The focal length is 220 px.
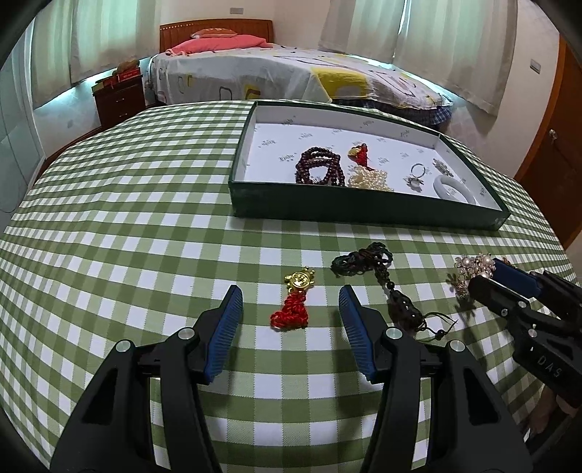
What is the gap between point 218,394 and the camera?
9.1cm

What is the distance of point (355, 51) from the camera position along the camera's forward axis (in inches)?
53.24

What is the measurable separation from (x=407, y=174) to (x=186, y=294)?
0.270 meters

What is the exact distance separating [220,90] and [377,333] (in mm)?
904

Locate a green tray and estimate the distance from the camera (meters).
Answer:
[364,209], 0.171 meters

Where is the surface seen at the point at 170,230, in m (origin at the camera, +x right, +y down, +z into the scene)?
(-0.095, -0.004, 0.160)

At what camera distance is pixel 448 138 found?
483 mm

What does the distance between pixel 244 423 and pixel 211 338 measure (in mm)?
58

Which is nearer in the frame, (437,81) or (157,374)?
(157,374)

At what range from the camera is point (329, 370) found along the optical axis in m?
0.107

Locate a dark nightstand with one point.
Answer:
[118,98]

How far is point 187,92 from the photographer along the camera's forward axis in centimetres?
91.9

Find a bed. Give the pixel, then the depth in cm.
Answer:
(291,73), 45.5 cm

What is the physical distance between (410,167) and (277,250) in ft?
0.744

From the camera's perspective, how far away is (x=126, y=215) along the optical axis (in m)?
0.164

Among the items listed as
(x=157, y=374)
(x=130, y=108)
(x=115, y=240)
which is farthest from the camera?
(x=130, y=108)

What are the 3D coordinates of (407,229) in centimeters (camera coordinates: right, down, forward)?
(10.6, -0.5, 18.6)

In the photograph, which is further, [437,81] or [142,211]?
[437,81]

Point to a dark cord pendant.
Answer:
(382, 277)

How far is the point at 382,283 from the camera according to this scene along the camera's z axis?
0.147m

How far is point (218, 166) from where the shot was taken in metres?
0.221
